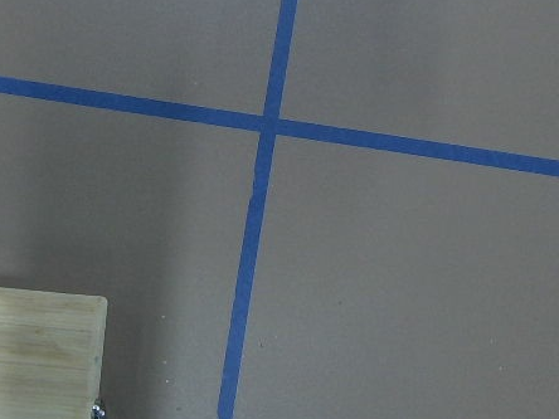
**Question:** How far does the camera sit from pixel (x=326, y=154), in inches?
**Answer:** Somewhere near 14.5 inches.

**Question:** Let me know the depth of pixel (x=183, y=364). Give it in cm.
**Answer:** Around 36.4 centimeters.

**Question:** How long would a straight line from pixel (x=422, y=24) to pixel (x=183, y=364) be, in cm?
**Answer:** They're about 26.1 centimeters apart.

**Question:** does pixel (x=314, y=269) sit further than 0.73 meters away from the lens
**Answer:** Nope.

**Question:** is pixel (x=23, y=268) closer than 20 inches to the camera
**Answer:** Yep.

